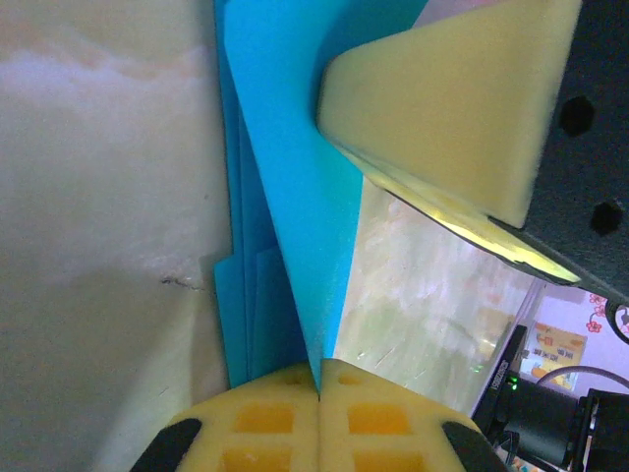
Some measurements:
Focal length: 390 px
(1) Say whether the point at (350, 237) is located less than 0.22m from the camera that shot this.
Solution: Yes.
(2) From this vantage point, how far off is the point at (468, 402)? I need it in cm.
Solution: 29.2cm.
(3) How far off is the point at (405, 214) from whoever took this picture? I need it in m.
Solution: 0.128m.
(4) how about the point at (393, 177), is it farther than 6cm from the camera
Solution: Yes.
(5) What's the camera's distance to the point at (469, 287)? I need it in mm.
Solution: 217mm.
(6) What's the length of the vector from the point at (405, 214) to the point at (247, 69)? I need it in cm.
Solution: 8.0cm.
